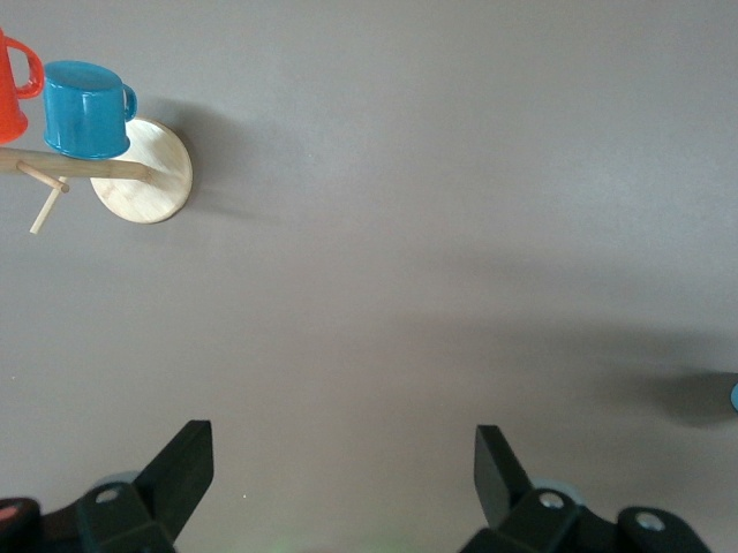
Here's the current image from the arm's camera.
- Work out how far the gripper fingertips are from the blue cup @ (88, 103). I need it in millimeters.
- 417 millimeters
